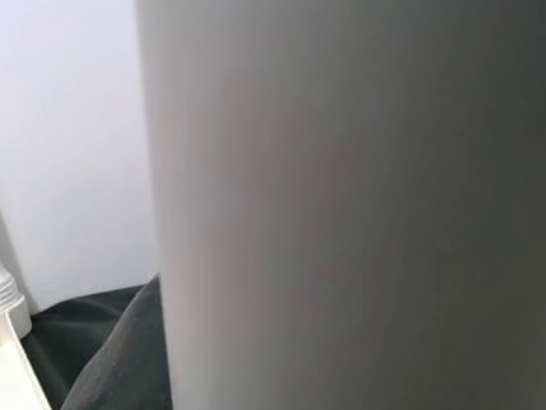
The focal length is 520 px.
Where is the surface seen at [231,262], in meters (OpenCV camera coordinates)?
(-0.004, 0.006, 0.053)

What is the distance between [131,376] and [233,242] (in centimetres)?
2.2

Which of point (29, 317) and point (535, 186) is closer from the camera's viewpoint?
point (535, 186)

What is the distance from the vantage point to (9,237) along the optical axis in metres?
0.598

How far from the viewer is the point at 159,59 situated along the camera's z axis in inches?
2.15

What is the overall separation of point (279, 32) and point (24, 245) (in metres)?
0.634

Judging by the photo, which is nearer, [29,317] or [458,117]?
[458,117]

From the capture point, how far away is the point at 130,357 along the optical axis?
2.42 inches

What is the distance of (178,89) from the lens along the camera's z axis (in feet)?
0.175

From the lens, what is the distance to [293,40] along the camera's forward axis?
0.046m

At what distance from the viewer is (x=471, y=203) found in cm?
4.7

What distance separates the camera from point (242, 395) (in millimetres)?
57

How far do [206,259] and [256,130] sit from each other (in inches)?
0.60

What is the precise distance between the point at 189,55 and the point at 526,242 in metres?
0.037

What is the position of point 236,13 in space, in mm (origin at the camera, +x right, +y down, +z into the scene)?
(-3, -17, 47)

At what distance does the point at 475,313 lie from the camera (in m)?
0.051

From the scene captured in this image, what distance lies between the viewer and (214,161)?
52 millimetres

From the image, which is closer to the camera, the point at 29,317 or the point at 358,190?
the point at 358,190

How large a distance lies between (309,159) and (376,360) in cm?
2.2

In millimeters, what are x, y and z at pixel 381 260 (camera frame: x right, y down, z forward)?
(10, 5, 49)
